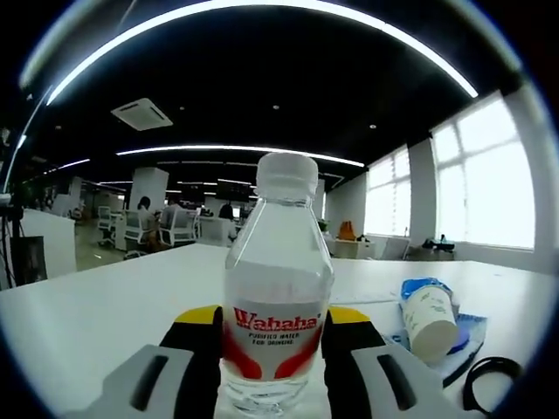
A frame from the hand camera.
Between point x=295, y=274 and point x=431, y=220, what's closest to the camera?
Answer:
Point x=295, y=274.
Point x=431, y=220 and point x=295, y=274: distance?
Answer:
3.685 m.
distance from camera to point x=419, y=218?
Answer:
2.836 m.
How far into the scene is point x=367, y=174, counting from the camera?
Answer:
5.241 m.
